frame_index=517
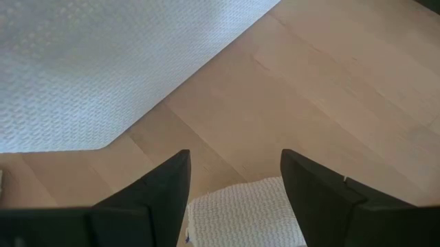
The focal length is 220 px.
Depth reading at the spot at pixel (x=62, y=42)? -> 9.1cm
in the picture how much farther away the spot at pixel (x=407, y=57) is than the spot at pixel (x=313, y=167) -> 11.6cm
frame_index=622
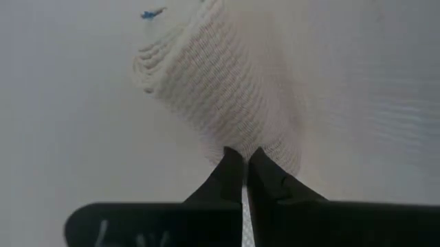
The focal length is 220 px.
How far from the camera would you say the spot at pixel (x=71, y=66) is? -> 12.6cm
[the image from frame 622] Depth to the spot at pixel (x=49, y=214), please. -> 14.2cm
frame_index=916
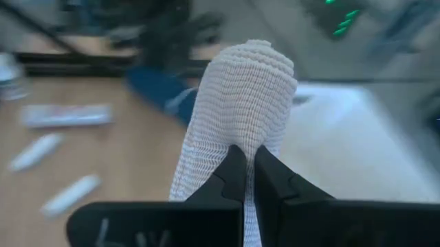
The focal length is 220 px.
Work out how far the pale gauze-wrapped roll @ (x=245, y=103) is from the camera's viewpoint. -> 11.4cm
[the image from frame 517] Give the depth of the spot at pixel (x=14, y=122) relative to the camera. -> 10.6cm
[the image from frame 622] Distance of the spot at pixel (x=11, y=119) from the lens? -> 12.3cm
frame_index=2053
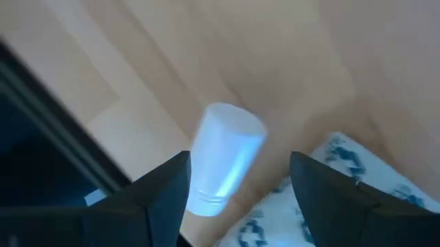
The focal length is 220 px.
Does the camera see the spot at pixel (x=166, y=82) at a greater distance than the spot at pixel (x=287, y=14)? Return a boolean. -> True
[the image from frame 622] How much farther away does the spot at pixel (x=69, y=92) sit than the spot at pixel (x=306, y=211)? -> 8.5cm
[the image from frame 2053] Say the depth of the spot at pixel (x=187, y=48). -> 14.2cm
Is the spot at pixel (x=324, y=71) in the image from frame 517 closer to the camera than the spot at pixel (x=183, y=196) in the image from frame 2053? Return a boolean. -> False
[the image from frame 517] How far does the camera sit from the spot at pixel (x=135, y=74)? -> 14.4cm
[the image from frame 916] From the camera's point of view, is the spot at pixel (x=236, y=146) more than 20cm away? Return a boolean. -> False
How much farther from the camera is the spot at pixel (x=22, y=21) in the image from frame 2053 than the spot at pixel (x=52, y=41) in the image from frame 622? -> 2.6cm
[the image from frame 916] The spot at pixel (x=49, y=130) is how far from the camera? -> 46.6cm
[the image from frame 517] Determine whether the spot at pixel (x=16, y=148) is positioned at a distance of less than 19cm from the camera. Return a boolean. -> True
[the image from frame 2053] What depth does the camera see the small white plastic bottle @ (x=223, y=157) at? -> 12.9cm
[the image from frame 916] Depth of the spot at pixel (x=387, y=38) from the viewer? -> 250.3cm
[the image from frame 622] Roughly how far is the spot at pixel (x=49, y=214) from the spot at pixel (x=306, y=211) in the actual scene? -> 16.4cm
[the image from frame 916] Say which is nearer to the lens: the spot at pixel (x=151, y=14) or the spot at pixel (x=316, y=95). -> The spot at pixel (x=151, y=14)
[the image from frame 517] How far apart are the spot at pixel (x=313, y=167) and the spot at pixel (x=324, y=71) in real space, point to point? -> 15.2cm
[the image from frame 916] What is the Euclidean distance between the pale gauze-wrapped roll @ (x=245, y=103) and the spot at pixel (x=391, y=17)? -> 320.2cm
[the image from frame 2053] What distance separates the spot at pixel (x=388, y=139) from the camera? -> 14.9cm
